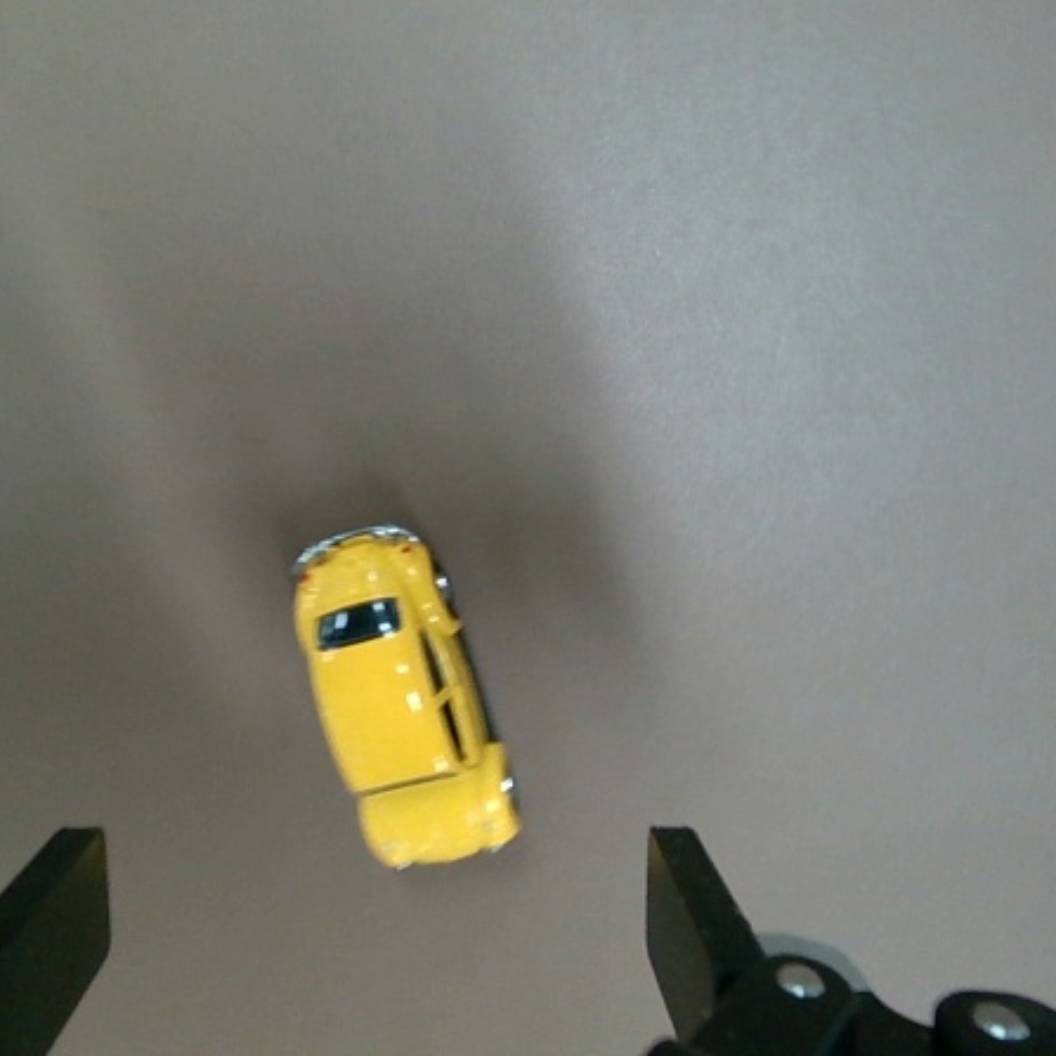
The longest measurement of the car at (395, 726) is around 10.4 centimeters.
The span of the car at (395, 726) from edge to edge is 4.7 centimeters.
